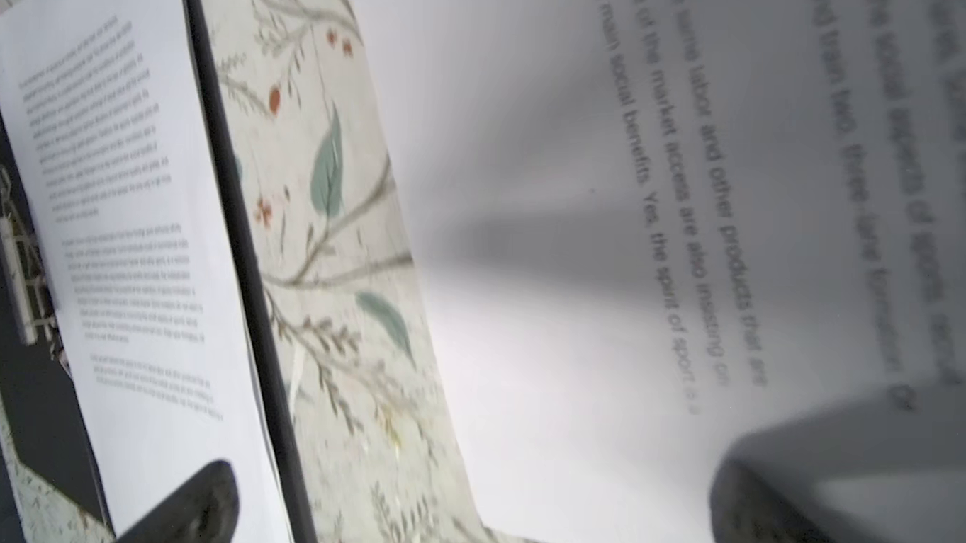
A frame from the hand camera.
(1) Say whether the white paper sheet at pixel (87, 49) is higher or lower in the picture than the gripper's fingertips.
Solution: Higher.
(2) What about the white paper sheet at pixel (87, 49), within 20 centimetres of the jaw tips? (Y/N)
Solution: N.
